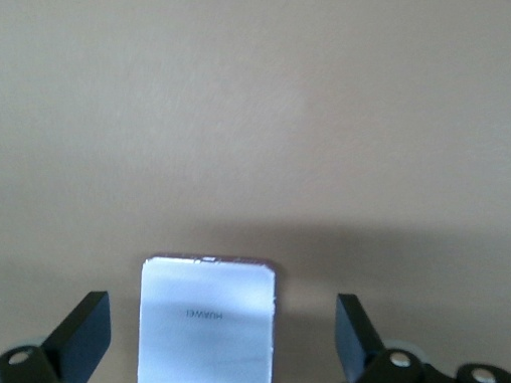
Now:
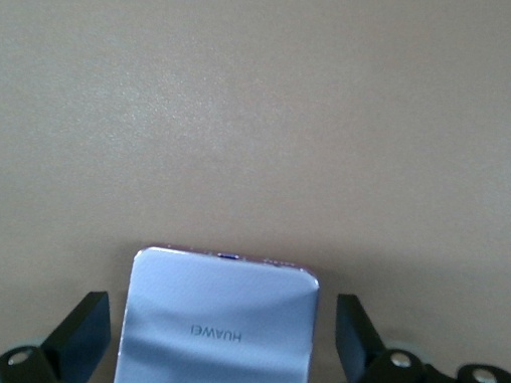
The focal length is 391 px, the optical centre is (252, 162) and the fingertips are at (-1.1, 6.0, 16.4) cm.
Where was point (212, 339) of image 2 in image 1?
[202, 319]
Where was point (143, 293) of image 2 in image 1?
[151, 289]
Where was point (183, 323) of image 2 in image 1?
[181, 308]
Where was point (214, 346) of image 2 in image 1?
[204, 324]
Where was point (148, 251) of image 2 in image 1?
[152, 261]
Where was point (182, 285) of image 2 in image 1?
[177, 283]
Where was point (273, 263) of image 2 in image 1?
[240, 261]
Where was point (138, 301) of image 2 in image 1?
[149, 294]
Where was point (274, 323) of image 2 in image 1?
[244, 304]
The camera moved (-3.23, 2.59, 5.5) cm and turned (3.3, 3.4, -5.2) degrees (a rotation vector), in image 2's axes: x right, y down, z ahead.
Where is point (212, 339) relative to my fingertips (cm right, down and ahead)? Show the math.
Same point in image 1: (202, 319)
Lens distortion: small
Corrected for the turn = (202, 319) rotated by (-3.3, -3.4, 5.2) degrees = (161, 341)
Shift in x = 161 − 212 = -51 px
Pixels from centre = 161 − 252 = -91 px
Depth = (focal length × move right − pixels from centre × move ahead) / shift = (391 × (-3.23) − (-91) × 5.5) / (-51) = (-1262.93 − (-500.5)) / (-51) = -762.43 / (-51) = 14.9 cm
Right of the camera = (x − centre x) × depth / focal length = (212 − 252) × 14.9 / 391 = -1.5 cm
Down from the camera = (y − centre y) × depth / focal length = (339 − 162) × 14.9 / 391 = 6.7 cm
From the fingertips = (right, down, depth) − fingertips = (-1.5, 6.7, 14.9) − (-1.1, 6.0, 16.4) = (-0.4, 0.7, -1.5) cm
If I closed now, would that point be between the fingertips? yes
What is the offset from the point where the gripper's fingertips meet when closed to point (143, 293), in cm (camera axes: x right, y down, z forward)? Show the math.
Same point in image 1: (151, 289)
Lens distortion: small
Corrected for the turn = (151, 289) rotated by (-3.3, -3.4, 5.2) degrees = (111, 306)
Shift in x = 111 − 143 = -32 px
Pixels from centre = 111 − 252 = -141 px
Depth = (focal length × move right − pixels from centre × move ahead) / shift = (391 × (-3.23) − (-141) × 5.5) / (-32) = (-1262.93 − (-775.5)) / (-32) = -487.43 / (-32) = 15.2 cm
Right of the camera = (x − centre x) × depth / focal length = (143 − 252) × 15.2 / 391 = -4.2 cm
Down from the camera = (y − centre y) × depth / focal length = (293 − 162) × 15.2 / 391 = 5.1 cm
From the fingertips = (right, down, depth) − fingertips = (-4.2, 5.1, 15.2) − (-1.1, 6.0, 16.4) = (-3.1, -0.9, -1.2) cm
If I closed now, would that point be between the fingertips? maybe
